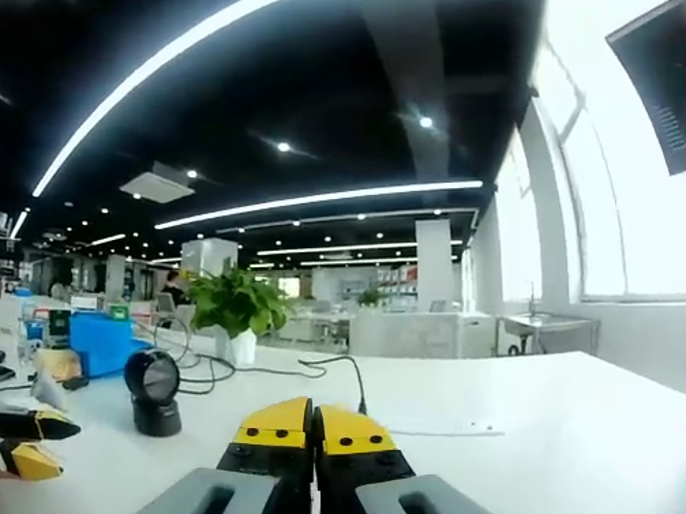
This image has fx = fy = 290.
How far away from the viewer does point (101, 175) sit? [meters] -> Looks like 3.192m.
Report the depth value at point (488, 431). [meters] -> 0.366m or so.
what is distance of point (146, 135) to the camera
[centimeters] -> Looks like 270.2cm.
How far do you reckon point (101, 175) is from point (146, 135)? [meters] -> Straight line: 1.454m.
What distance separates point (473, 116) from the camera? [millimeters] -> 2770mm or so.
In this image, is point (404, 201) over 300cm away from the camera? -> yes
